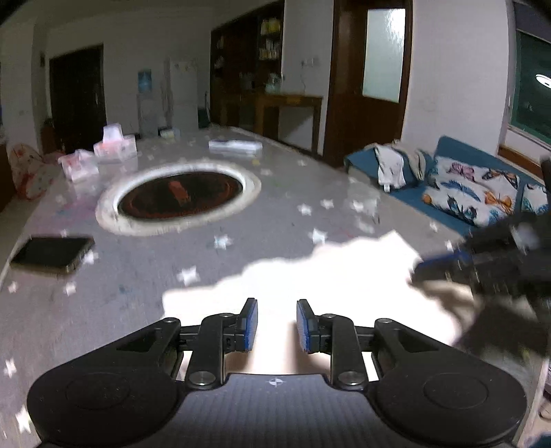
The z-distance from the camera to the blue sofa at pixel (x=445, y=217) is 110.7 centimetres.
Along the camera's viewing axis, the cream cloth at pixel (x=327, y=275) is 25.4 centimetres out.
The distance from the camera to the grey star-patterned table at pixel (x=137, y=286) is 23.6 centimetres.
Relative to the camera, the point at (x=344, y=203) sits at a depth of 41.5 centimetres.
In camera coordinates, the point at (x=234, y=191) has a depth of 44.4 centimetres.
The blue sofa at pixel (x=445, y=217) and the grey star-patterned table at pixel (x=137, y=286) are 134.6 centimetres apart.
